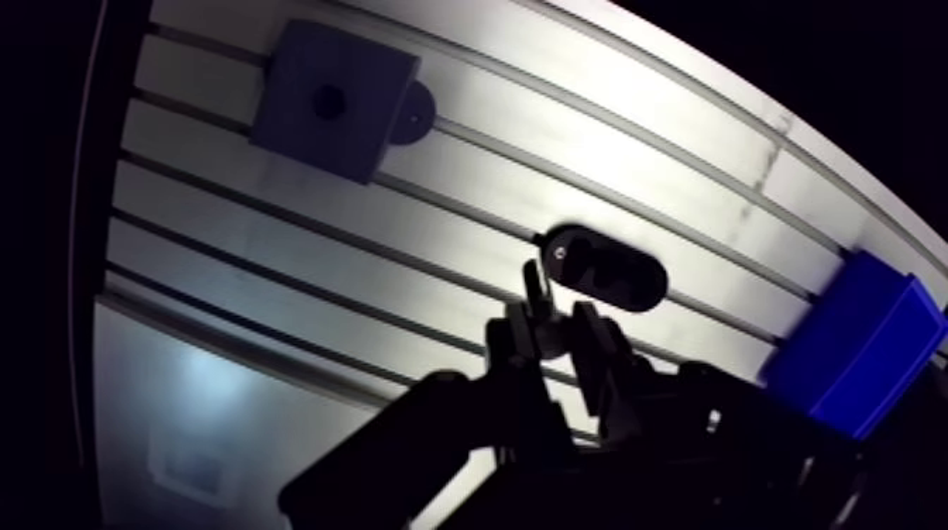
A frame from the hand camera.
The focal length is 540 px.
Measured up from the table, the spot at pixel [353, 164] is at 70 millimetres.
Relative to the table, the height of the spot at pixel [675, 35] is 0 millimetres.
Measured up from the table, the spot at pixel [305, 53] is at 71 millimetres.
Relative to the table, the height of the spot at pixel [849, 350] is 65 millimetres.
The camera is 361 millimetres above the table.
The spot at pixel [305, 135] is 70 millimetres above the table.
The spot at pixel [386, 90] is 71 millimetres above the table.
